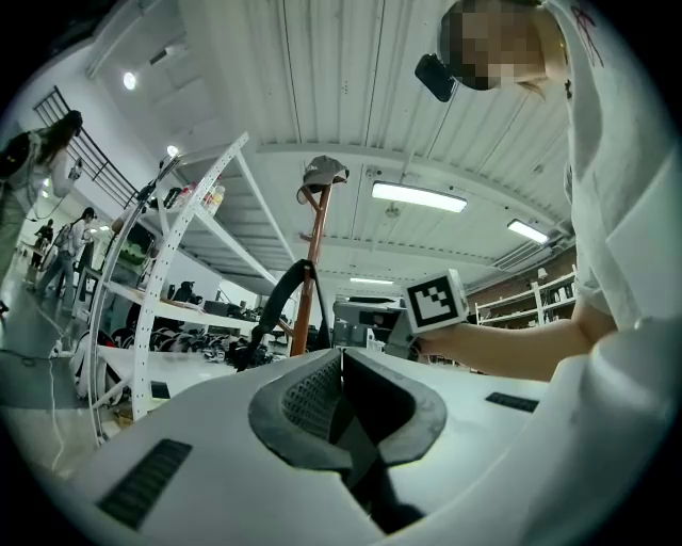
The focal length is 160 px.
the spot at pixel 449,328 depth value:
0.17 m.
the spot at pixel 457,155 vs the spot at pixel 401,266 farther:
The spot at pixel 401,266.
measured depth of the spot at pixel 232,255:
0.93 m.
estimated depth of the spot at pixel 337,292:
4.70 m.
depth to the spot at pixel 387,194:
1.67 m.
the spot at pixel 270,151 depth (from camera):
1.45 m.
